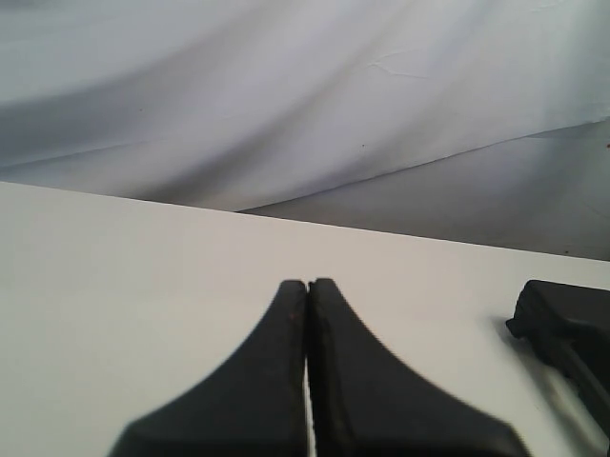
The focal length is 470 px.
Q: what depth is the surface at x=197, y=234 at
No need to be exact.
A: The camera is 63 centimetres from the surface at x=197, y=234.
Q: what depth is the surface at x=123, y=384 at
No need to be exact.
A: The camera is 38 centimetres from the surface at x=123, y=384.
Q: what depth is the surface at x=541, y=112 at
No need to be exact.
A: The camera is 92 centimetres from the surface at x=541, y=112.
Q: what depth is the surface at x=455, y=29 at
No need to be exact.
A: The camera is 86 centimetres from the surface at x=455, y=29.
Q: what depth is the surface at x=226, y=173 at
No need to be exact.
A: The camera is 94 centimetres from the surface at x=226, y=173.
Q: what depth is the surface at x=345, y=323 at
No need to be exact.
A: The camera is 9 centimetres from the surface at x=345, y=323.
